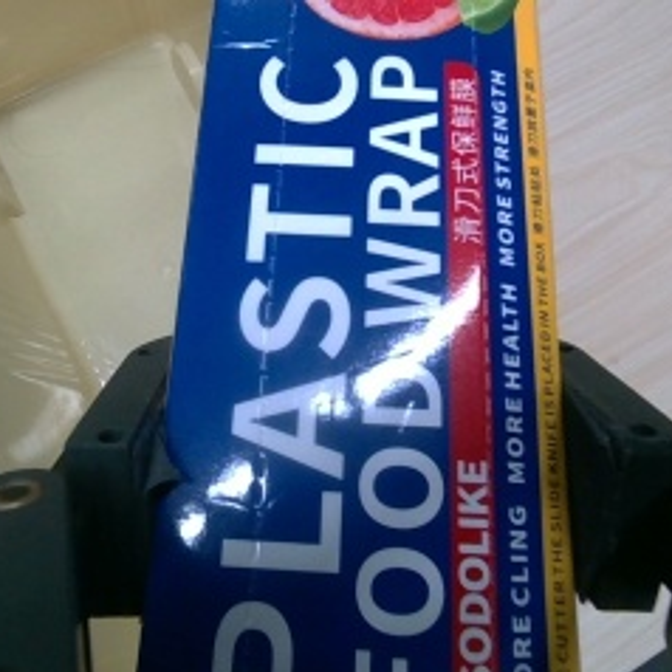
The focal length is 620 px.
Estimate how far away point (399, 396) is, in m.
0.080
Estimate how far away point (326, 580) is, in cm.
7.2
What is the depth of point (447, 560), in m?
0.073
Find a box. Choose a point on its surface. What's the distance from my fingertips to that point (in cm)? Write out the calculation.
Where the fingertips would meet: pixel (343, 379), depth ≈ 11.4 cm
Box: pixel (362, 537), depth ≈ 7.4 cm
Ahead = object depth − fingertip depth = 7.4 − 11.4 = -4.0 cm
Right of the fingertips ≈ -0.1 cm
Down from the fingertips ≈ 1.7 cm
Distance = √(ahead² + right² + down²) = √((-4.0)² + (-0.1)² + 1.7²) = 4.3 cm
